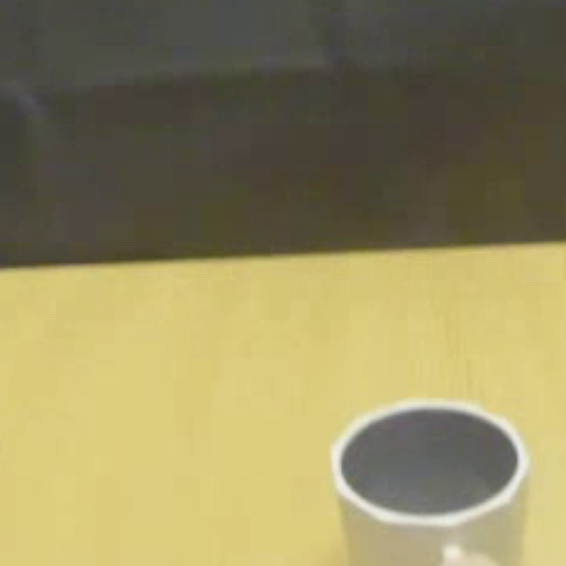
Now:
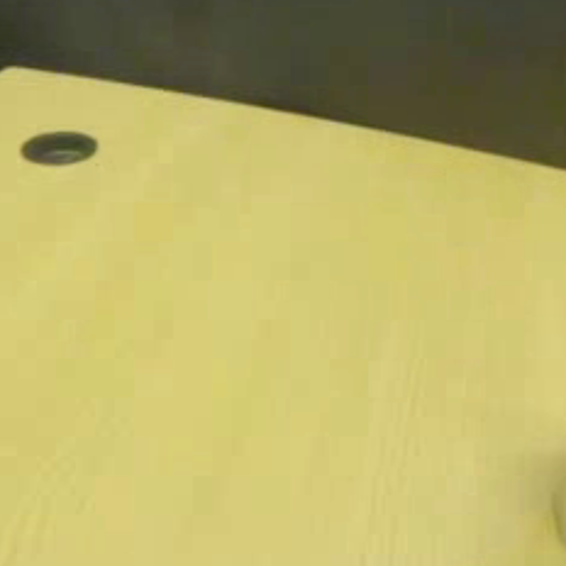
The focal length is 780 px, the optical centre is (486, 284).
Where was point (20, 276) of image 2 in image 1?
out of view
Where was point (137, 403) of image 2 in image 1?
[12, 543]
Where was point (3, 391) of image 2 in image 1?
out of view
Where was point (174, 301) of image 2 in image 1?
[36, 454]
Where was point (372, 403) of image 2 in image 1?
[192, 510]
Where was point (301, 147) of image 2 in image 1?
[141, 290]
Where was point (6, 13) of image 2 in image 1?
out of view
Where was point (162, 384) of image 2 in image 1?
[29, 524]
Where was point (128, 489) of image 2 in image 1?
out of view
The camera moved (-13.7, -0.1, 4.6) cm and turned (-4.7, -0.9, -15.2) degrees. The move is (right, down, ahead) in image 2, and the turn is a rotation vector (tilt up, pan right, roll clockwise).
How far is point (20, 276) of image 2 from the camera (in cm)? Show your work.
In image 1: out of view, so can't triangulate
Depth by eye: about 40.0 cm
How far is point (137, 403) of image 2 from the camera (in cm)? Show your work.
In image 1: (12, 543)
Lens distortion: too large to triangulate
Depth by eye: about 34.2 cm
